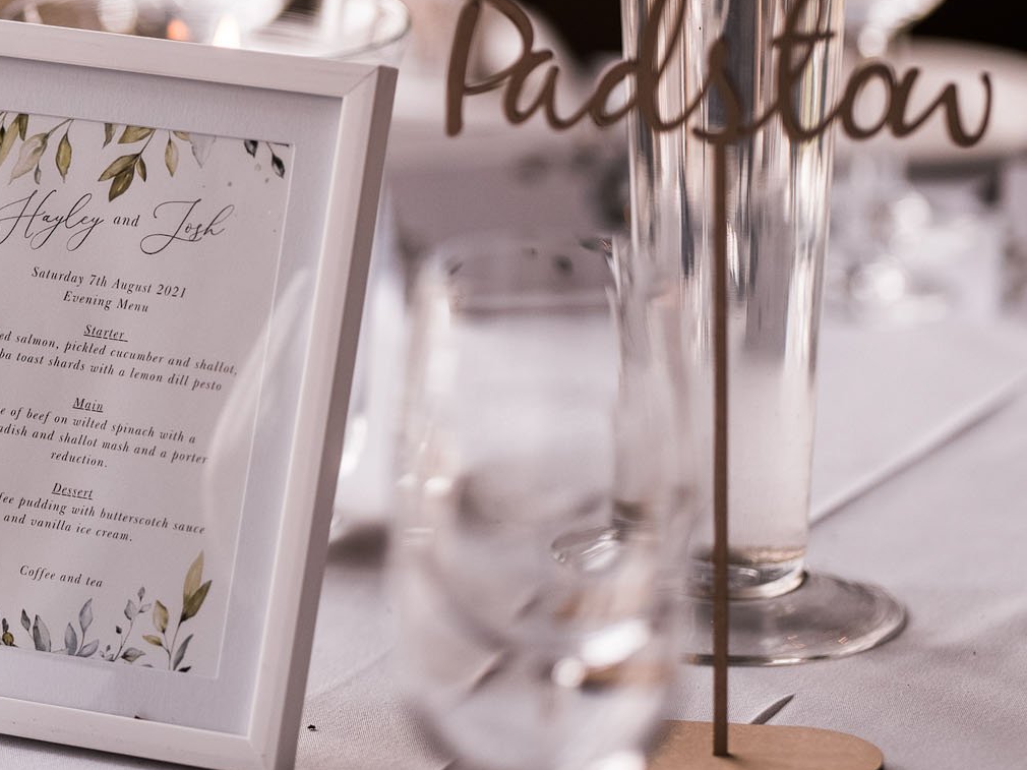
Question: From the camera's viewpoint, is the white card with leaf print at (x=98, y=389) closer in than point (x=557, y=333)?
Answer: No.

Question: distance from camera to the wine glass at (x=541, y=633) in feet?
Answer: 4.1 feet.

Question: How far from the camera would you say point (x=958, y=372) is in feet?
Answer: 6.2 feet.

Question: dist the white card with leaf print at (x=98, y=389) to the wine glass at (x=541, y=633) in feet?
Answer: 1.0 feet.

Question: What's the range from the camera to point (x=470, y=694) in feet?
Answer: 4.1 feet.

